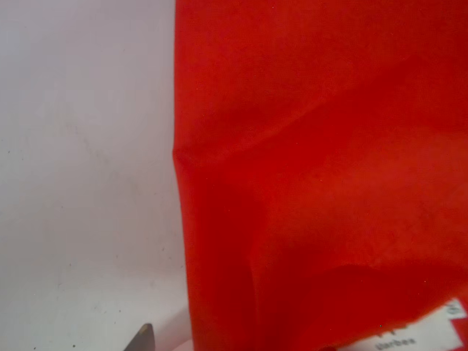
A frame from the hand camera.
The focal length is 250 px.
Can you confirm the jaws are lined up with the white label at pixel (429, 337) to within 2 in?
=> no
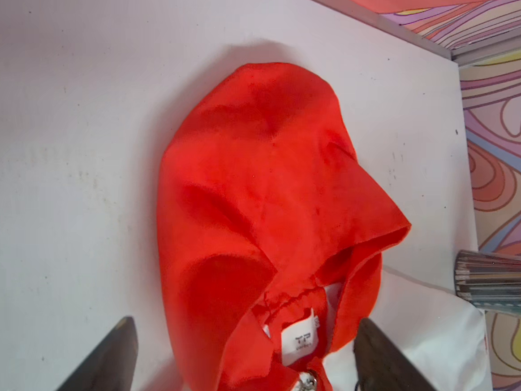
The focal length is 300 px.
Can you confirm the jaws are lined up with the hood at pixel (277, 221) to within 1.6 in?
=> no
